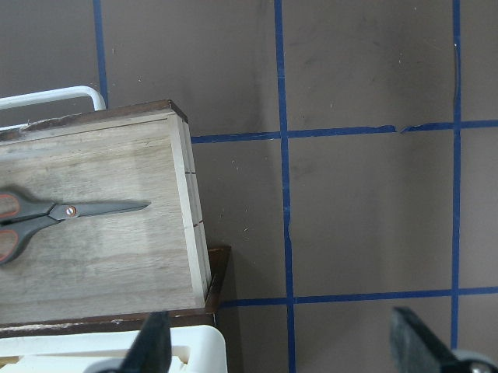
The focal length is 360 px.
[request] Tool tip moves 0.3 m along its heading. Still short of the scissors afterwards?
[reply] No.
[request] Tool tip moves 0.11 m along its heading. Still short of the handle at (80, 91) afterwards?
[reply] Yes.
[request] Is moving up or moving down in the wrist cam view what aims the gripper at the handle at (80, 91)?
[reply] Up.
[request] how far left or right do the fingers have to go to be in line with the scissors
[reply] Left by 0.252 m.
[request] You're trying to reach the handle at (80, 91). Move left or right?
[reply] Left.
